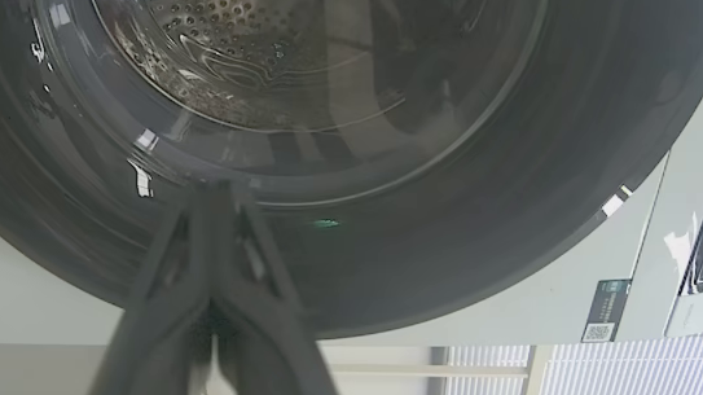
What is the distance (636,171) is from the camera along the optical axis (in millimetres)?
397

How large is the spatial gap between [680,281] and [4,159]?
0.480 metres

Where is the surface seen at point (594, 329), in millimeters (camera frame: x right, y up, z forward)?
(180, -98, 526)

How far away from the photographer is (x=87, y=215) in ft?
1.307

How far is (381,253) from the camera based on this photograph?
436mm

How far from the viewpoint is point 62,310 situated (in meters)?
0.493

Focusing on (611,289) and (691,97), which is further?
(611,289)

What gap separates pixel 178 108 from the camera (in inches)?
16.45

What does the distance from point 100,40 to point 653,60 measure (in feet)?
1.066

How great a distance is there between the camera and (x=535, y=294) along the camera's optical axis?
0.506 m

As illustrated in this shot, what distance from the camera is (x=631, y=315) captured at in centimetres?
52.0

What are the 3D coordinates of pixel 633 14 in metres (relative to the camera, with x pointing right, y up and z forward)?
(0.147, 0.097, 0.353)

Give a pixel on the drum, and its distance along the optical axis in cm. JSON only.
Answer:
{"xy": [231, 21], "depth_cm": 39.0}

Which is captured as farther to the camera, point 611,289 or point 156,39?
point 611,289

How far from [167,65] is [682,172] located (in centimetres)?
34.4

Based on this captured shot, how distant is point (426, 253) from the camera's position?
1.421ft
